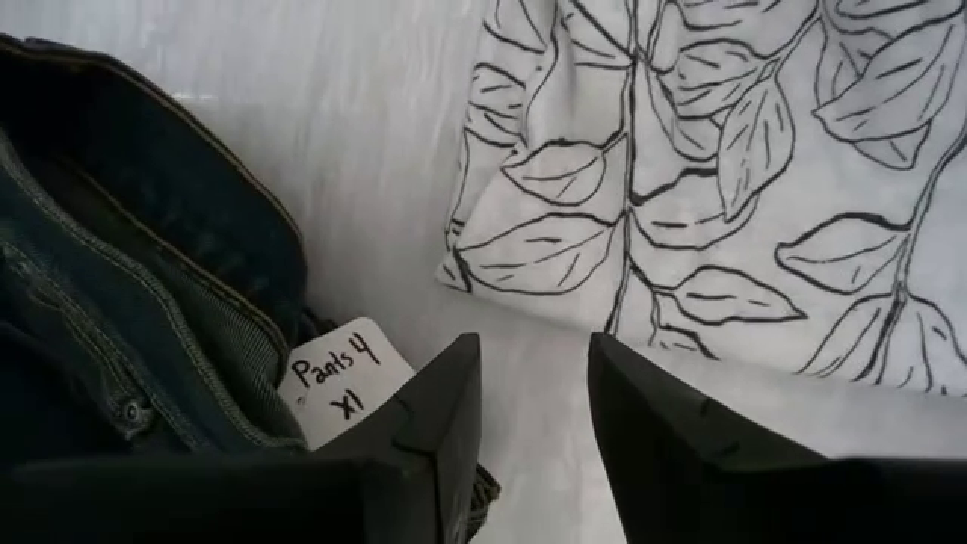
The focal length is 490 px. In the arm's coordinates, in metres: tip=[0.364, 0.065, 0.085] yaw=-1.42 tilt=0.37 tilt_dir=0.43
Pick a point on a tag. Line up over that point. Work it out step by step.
Tag: at (345, 380)
Where the gripper would land: (534, 326)
Error right in the picture ≈ -0.057 m
Error up in the picture ≈ -0.015 m
Picture right, in the arm's axes = (cos(yaw), sin(yaw)) = (cos(-1.42), sin(-1.42)) = (0.150, -0.989)
Picture up, in the arm's axes = (-sin(yaw), cos(yaw)) = (0.989, 0.150)
Move = error right · picture right + error up · picture up = -0.057 · (0.150, -0.989) + (-0.015) · (0.989, 0.150) = (-0.023, 0.054) m
New position = tip + move = (0.364, 0.065) + (-0.023, 0.054) = (0.341, 0.119) m
Distance to move = √((-0.023)² + 0.054²) = 0.059 m
Lined up to begin with (within 0.02 m)? 0.059 ≥ 0.02, so no
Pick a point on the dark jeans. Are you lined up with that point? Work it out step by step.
Dark jeans: at (123, 304)
Where the gripper would land: (534, 326)
Error right in the picture ≈ -0.093 m
Error up in the picture ≈ 0.011 m
Picture right, in the arm's axes = (cos(yaw), sin(yaw)) = (cos(-1.42), sin(-1.42)) = (0.150, -0.989)
Picture up, in the arm's axes = (-sin(yaw), cos(yaw)) = (0.989, 0.150)
Move = error right · picture right + error up · picture up = -0.093 · (0.150, -0.989) + 0.011 · (0.989, 0.150) = (-0.003, 0.094) m
New position = tip + move = (0.364, 0.065) + (-0.003, 0.094) = (0.361, 0.159) m
Distance to move = √((-0.003)² + 0.094²) = 0.094 m
Lined up (within 0.02 m)? 0.094 ≥ 0.02, so no
